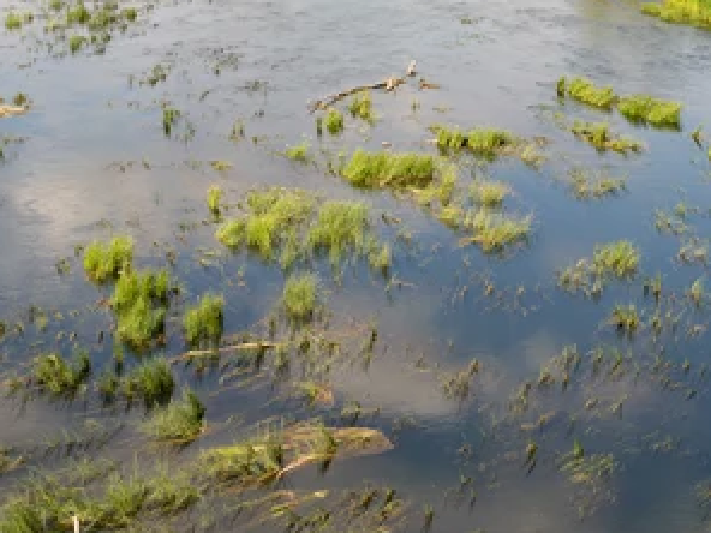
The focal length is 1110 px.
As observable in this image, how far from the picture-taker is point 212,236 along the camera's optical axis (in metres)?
26.4

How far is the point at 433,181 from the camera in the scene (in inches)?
1176

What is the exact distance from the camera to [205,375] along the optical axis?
20656 mm

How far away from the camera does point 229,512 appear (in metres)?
16.9

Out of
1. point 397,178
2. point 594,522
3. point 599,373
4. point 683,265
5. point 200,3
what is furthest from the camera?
point 200,3

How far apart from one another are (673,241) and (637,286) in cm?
294

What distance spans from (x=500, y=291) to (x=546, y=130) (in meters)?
11.9

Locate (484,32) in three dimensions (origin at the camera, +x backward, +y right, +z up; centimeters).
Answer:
(-4872, 575, 1047)

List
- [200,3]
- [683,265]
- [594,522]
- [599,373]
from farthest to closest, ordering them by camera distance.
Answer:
[200,3] > [683,265] > [599,373] > [594,522]

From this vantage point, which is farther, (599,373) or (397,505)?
(599,373)

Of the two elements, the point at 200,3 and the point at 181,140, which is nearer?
the point at 181,140

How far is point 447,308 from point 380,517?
23.0 feet

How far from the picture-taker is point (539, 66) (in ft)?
140

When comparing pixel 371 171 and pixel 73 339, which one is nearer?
pixel 73 339

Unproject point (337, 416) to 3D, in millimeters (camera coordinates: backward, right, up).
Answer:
(-19328, -300, -2564)

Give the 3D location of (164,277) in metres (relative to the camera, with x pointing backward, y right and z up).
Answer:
(-23.48, -4.00, -0.21)

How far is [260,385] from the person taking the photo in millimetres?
20270

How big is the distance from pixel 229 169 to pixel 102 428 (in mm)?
13234

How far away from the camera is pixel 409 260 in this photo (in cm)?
2530

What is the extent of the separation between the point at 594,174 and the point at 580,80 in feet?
30.0

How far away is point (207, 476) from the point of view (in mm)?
17582

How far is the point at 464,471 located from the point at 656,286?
26.3 feet

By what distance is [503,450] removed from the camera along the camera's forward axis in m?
18.5
